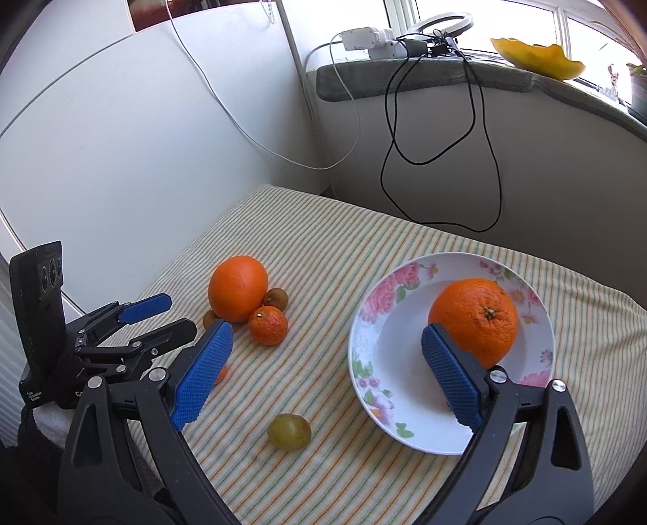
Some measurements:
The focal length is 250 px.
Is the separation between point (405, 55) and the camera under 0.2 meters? no
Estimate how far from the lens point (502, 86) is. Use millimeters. Roughly 235 millimeters.
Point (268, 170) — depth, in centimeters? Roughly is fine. Around 49 centimeters.
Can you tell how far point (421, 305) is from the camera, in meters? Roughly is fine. Close to 0.21 meters.
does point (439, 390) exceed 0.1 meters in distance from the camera yes
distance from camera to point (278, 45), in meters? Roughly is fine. Its depth is about 0.38 meters.
